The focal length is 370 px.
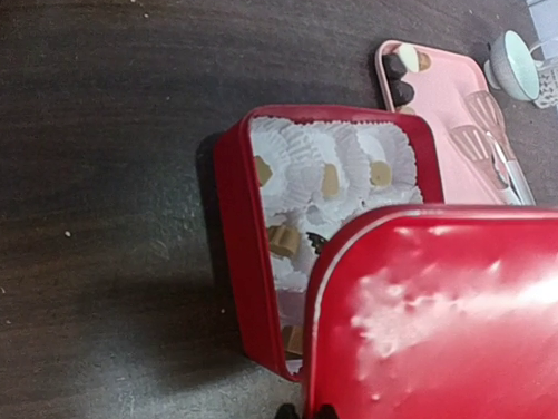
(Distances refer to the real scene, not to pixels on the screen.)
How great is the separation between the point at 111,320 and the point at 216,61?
209 millimetres

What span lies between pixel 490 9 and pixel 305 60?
481 millimetres

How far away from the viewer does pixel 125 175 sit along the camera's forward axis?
24.3 cm

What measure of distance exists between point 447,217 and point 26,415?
272mm

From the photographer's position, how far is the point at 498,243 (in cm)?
9.0

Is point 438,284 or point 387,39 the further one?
point 387,39

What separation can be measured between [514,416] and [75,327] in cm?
24.7

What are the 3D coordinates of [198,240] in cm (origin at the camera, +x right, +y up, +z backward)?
(-5.7, -2.2, -26.4)

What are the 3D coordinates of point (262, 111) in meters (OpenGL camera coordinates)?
(-0.011, 0.065, -0.244)

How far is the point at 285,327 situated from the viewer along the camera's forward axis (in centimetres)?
27.0

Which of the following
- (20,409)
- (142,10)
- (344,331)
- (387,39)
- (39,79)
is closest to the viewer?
(344,331)

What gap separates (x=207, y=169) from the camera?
0.893 feet

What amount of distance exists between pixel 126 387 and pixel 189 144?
179mm

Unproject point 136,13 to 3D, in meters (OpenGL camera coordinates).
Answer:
(-0.113, 0.153, -0.254)

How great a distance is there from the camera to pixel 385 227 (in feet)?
0.286

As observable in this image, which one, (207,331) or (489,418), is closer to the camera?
(489,418)

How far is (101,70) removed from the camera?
0.787 ft

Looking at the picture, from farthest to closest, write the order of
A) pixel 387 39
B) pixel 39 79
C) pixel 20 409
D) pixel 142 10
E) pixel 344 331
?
pixel 387 39 > pixel 142 10 > pixel 39 79 > pixel 20 409 > pixel 344 331

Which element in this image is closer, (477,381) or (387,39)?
(477,381)

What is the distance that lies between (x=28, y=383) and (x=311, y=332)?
8.69 inches

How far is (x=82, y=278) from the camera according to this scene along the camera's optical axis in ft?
0.729

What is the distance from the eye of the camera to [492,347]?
0.096 meters

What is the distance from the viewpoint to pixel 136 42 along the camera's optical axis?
9.96 inches
